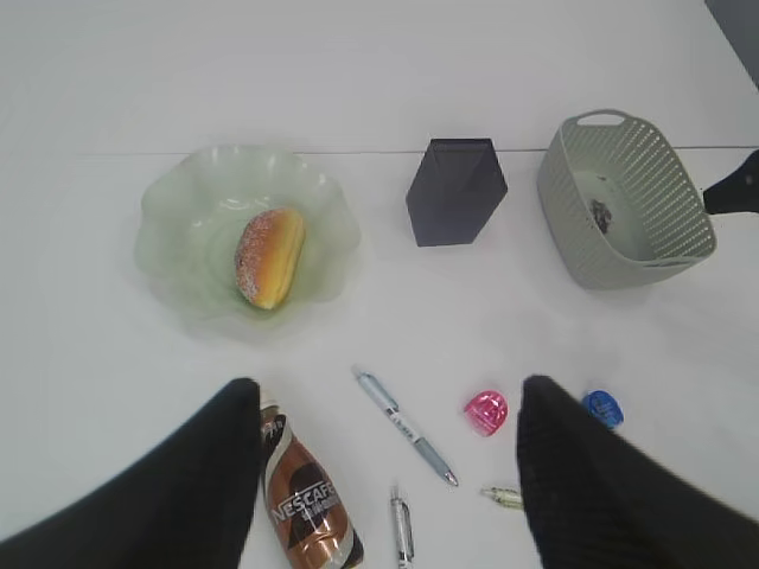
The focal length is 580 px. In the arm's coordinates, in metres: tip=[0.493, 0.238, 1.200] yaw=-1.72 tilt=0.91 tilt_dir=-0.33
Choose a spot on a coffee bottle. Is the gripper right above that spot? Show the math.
Coffee bottle: at (317, 536)
Going straight down, the gripper lands at: (260, 553)
Offset right in the image ≈ 0.040 m
Offset up in the image ≈ 0.010 m
Image right, in the arm's axes = (cos(yaw), sin(yaw)) = (cos(-1.72), sin(-1.72)) = (-0.149, -0.989)
Image up, in the arm's axes = (-sin(yaw), cos(yaw)) = (0.989, -0.149)
Move = offset right × image right + offset up × image up = 0.040 × (-0.149, -0.989) + 0.010 × (0.989, -0.149) = (0.004, -0.041) m
Goal = tip + move = (0.493, 0.238) + (0.004, -0.041) = (0.497, 0.197) m
Length of the move = √(0.004² + (-0.041)²) = 0.041 m
Lined up (within 0.02 m)? 0.041 ≥ 0.02, so no
